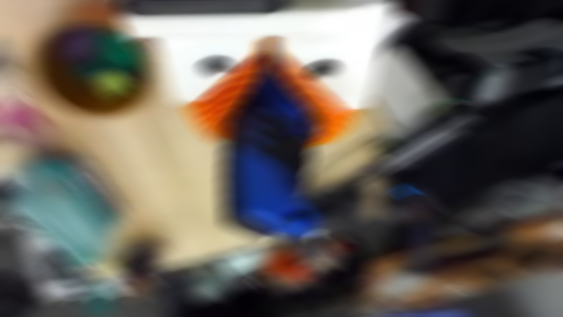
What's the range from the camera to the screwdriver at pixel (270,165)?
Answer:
153 mm.
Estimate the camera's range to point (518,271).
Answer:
1641 mm.
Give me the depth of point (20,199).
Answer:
516 mm.
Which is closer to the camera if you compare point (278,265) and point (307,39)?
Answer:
Point (307,39).
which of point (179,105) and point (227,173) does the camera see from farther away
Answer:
Point (179,105).
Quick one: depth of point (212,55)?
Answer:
116 mm.
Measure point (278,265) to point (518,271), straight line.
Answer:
1353 mm.
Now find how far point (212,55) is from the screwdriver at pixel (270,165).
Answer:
57 mm.
